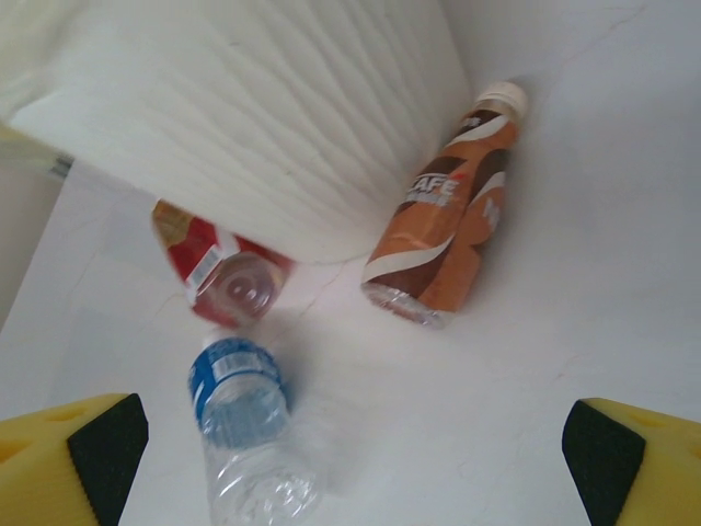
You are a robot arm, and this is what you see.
Which of the blue-label bottle at column 246, row 422 or the red-label bottle at column 219, row 269 has the larger y coordinate if y increases downward in the image?
[A] the red-label bottle [B] the blue-label bottle
[B] the blue-label bottle
In a mirrored copy of this image, which would be further right, the brown bottle at column 449, row 219 or the blue-label bottle at column 246, row 422?
[A] the brown bottle [B] the blue-label bottle
[B] the blue-label bottle
Someone behind the camera is looking at the brown bottle at column 449, row 219. Which way should they turn their head to see the red-label bottle at column 219, row 269, left or right?
[A] right [B] left
[B] left
In image coordinates where y increases downward, which object has the bigger y value: the red-label bottle at column 219, row 269 or the blue-label bottle at column 246, row 422?
[A] the blue-label bottle [B] the red-label bottle
[A] the blue-label bottle
